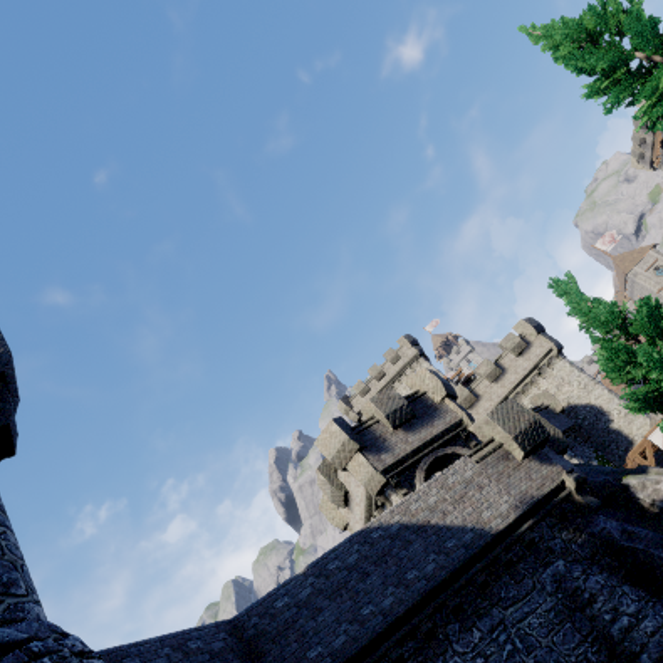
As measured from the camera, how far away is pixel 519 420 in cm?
1687

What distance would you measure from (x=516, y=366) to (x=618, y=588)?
29.6m

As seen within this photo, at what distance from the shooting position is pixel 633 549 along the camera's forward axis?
546 inches

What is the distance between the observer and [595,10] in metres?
19.9

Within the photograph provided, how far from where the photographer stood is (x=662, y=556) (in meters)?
13.3

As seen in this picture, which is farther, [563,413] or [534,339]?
[534,339]

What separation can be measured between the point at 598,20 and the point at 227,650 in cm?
2384

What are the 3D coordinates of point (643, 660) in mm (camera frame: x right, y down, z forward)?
(7648, 8065, 11640)

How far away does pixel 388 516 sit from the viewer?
595 inches

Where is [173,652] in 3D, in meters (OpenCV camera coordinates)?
(-3.28, 6.88, 11.47)

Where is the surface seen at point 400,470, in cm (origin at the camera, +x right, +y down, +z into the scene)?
(292, 575, 2132)

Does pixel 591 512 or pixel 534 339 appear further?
pixel 534 339

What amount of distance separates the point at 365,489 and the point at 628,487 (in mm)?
10032

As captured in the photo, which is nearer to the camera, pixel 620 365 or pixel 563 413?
pixel 620 365

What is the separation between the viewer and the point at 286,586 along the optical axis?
13.7 metres

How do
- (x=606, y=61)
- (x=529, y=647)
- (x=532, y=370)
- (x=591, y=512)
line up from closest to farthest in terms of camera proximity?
(x=529, y=647) → (x=591, y=512) → (x=606, y=61) → (x=532, y=370)

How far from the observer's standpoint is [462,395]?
41.7 meters

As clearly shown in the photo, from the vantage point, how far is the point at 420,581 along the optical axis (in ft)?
44.6

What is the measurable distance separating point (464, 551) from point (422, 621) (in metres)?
2.25

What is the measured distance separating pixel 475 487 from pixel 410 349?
4525 cm

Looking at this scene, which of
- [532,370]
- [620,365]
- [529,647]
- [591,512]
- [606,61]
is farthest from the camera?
[532,370]

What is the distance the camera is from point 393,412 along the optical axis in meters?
23.0

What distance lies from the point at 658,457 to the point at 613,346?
2634cm
